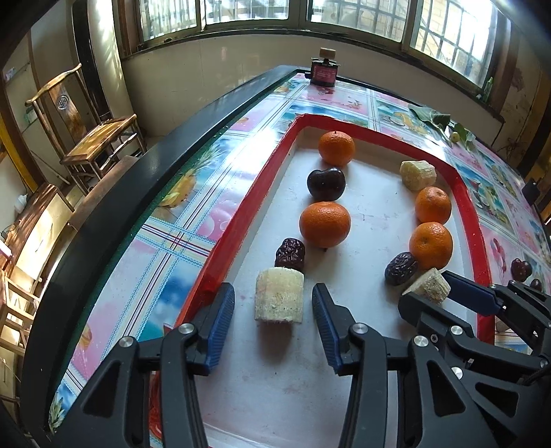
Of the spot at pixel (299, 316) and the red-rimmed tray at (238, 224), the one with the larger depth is the red-rimmed tray at (238, 224).
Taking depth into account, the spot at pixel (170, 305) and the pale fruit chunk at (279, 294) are 7 centimetres apart.
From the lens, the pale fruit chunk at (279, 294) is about 10 centimetres away.
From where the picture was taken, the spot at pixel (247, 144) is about 22 centimetres away.
